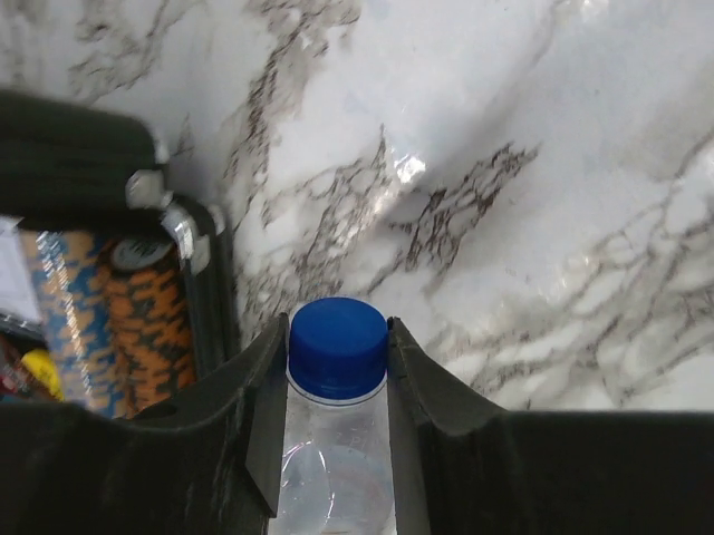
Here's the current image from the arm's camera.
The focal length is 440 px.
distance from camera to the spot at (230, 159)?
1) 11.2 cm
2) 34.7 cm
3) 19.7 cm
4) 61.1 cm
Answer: 3
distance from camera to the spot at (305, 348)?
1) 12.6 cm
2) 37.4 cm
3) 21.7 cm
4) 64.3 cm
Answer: 1
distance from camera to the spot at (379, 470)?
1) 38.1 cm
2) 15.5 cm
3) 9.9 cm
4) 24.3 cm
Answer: 4
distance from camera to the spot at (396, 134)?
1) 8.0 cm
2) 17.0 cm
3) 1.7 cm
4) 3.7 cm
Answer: 2
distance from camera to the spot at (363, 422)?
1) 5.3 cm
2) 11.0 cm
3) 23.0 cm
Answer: 3
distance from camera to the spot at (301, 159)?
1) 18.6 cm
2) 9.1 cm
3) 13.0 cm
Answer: 1
